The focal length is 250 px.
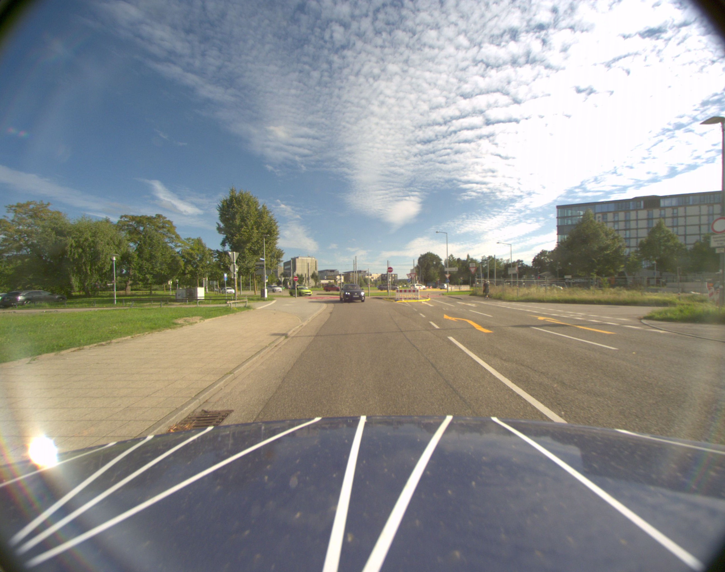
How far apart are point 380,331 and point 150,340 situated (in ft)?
23.2

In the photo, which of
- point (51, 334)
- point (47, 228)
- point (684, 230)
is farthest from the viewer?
point (684, 230)

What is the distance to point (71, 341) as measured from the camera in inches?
257

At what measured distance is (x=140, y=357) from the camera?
5831 millimetres

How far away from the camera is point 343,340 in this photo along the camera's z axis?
7779mm

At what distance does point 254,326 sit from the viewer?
10.3 metres

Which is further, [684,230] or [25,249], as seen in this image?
[684,230]

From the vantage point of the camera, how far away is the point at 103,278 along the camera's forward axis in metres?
34.3

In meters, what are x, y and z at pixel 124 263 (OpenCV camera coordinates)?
(-34.02, -3.60, 36.14)

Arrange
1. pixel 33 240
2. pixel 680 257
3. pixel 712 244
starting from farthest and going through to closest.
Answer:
pixel 680 257
pixel 33 240
pixel 712 244

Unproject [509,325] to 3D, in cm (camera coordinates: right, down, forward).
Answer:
(551, 138, 963)

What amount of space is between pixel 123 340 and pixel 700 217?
133m

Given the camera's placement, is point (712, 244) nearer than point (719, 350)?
No

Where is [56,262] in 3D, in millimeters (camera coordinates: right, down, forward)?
(-36317, -3146, 30075)

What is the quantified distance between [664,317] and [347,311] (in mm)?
14346

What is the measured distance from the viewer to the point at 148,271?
3451cm

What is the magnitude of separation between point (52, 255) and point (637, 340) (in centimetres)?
4970

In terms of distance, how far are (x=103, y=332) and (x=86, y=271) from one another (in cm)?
3694

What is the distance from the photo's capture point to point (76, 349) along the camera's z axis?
595 centimetres

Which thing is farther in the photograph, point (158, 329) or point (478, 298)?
point (478, 298)

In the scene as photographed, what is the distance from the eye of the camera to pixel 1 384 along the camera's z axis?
421cm

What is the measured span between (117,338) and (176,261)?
125 ft

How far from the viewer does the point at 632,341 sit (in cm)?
668
